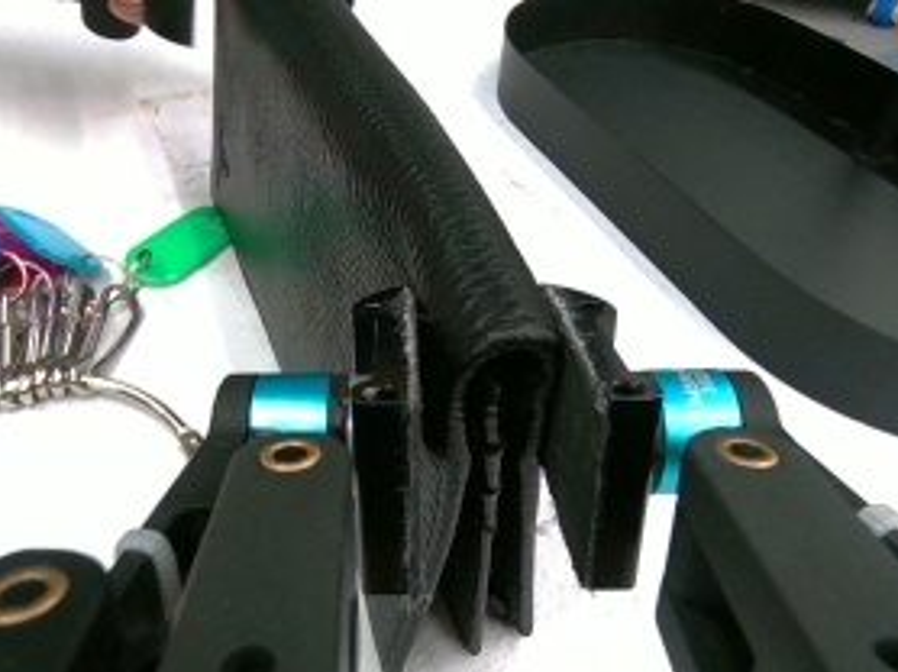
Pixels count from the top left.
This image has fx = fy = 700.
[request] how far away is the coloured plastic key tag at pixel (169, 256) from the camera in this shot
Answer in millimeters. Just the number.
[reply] 223
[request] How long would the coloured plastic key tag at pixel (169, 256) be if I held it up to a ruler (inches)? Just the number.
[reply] 1.3
